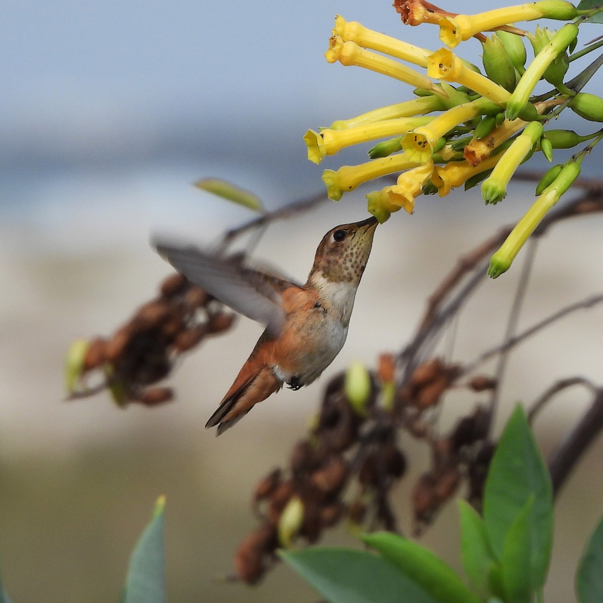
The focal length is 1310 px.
Camera distance of the hummingbird? -> 0.429 m
Camera distance of the yellow tubular flower seen at (356, 135)? -> 0.359 m
Camera distance of the green leaf seen at (516, 491)? -> 0.414 m
Camera distance of the surface at (140, 357)? -> 0.550 m
Camera distance of the surface at (415, 119)? -> 0.356 m
